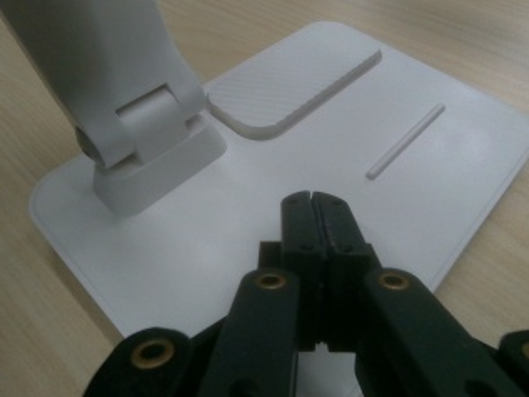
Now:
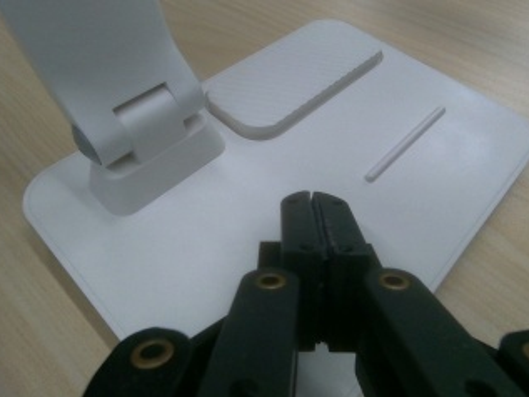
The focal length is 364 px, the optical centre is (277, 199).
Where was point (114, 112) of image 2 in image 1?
[117, 113]
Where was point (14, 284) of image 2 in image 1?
[20, 286]
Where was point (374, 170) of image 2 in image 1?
[375, 169]
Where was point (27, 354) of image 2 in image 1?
[33, 355]
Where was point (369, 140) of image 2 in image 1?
[369, 139]
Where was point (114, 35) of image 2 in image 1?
[116, 38]
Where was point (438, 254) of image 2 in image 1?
[440, 250]
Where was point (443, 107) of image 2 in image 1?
[442, 105]
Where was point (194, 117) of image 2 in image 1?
[195, 118]
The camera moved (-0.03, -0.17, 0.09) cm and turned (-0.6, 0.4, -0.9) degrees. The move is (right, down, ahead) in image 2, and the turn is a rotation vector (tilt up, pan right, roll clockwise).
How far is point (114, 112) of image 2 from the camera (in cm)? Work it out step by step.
Same point in image 1: (117, 113)
Lens distortion: small
Without the rotation = (117, 113) rotated by (0.6, -0.4, 0.9) degrees = (115, 106)
Parallax in y = 106 − 112 = -6 px, too small to triangulate
Depth ≈ 10.3 cm
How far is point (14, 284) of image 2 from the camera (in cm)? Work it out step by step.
Same point in image 1: (20, 286)
Lens distortion: small
Without the rotation = (20, 286) rotated by (0.6, -0.4, 0.9) degrees = (15, 278)
Parallax in y = 278 − 284 = -6 px, too small to triangulate
Depth ≈ 12.0 cm
